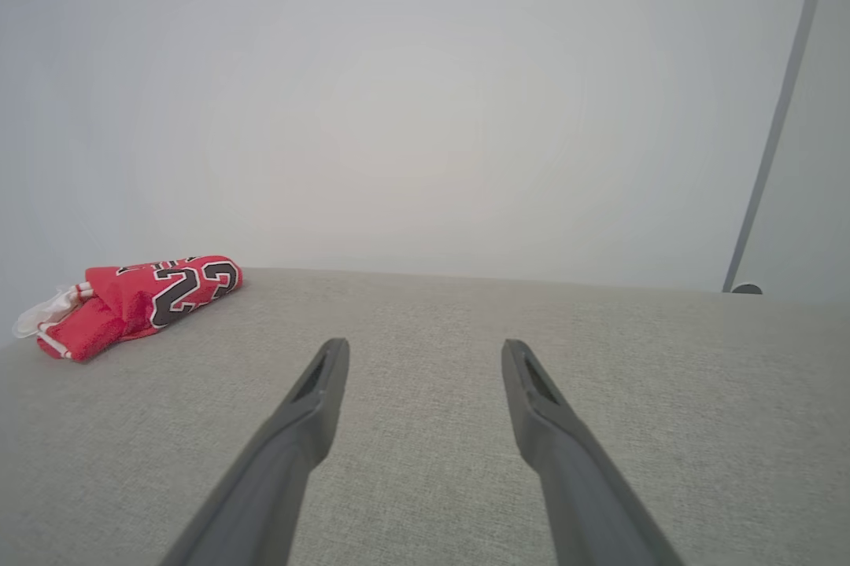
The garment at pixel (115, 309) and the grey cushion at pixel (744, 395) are 54 cm apart.
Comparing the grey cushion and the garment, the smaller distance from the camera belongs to the grey cushion.
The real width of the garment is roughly 8 cm.
